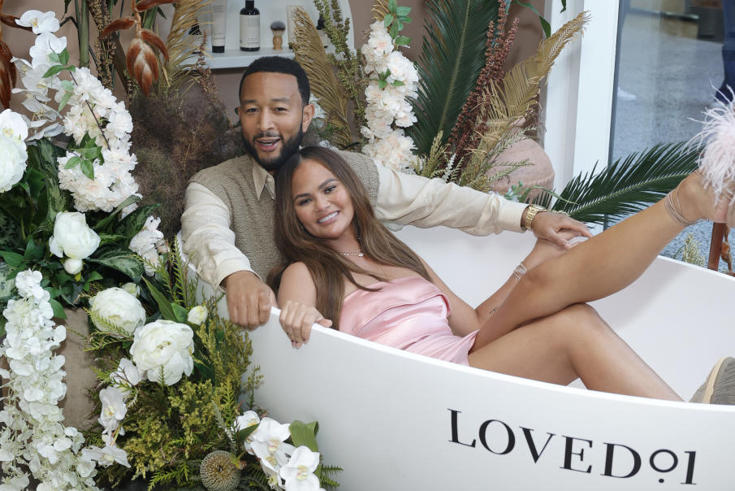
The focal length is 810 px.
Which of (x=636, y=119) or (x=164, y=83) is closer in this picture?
(x=164, y=83)

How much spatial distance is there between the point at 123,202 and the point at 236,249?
345 millimetres

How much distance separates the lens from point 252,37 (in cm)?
356

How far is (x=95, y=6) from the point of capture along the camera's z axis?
252cm

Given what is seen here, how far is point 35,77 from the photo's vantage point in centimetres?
215

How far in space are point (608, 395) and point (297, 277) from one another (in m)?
0.92

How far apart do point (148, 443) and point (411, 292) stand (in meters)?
0.81

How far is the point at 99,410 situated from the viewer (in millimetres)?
2283

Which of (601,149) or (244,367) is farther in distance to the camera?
(601,149)

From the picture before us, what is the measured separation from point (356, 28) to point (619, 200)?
1.42 meters

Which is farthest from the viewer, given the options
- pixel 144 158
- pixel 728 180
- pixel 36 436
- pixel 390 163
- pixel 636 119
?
pixel 636 119

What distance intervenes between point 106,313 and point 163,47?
0.79 m

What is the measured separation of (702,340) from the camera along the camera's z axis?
2299mm

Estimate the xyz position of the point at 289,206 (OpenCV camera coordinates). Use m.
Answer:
(-0.22, -0.11, 2.29)

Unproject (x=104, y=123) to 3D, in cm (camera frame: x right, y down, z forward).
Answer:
(-80, -37, 248)

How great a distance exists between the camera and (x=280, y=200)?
2303 millimetres

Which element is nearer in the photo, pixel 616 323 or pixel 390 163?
pixel 616 323

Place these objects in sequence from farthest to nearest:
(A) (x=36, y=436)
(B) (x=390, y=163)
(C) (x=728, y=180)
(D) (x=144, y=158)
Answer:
1. (B) (x=390, y=163)
2. (D) (x=144, y=158)
3. (A) (x=36, y=436)
4. (C) (x=728, y=180)

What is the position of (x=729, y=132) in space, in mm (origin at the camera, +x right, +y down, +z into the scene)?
(731, -229, 1631)

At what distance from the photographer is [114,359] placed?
7.34ft

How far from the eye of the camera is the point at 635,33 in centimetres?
345

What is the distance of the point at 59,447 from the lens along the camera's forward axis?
2009 millimetres

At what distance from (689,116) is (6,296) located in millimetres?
2749
